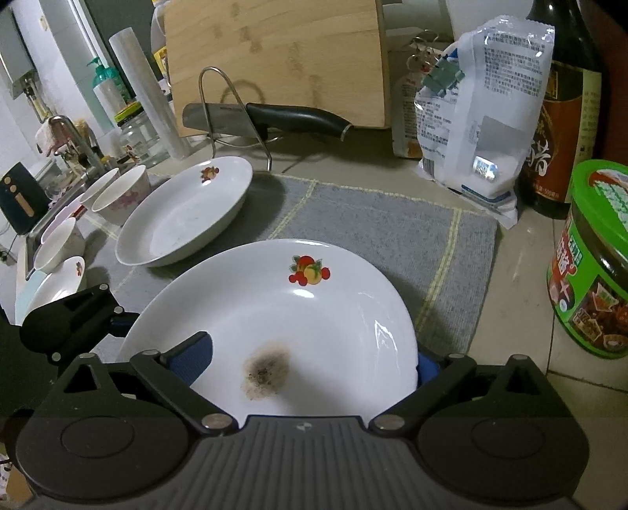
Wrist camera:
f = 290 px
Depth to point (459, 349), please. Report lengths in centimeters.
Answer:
14 centimeters
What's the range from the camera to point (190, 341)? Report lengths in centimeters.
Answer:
12 centimeters
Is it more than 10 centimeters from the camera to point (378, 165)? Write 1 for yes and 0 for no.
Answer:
1
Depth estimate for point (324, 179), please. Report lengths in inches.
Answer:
11 inches
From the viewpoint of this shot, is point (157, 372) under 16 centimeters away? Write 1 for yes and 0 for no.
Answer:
1
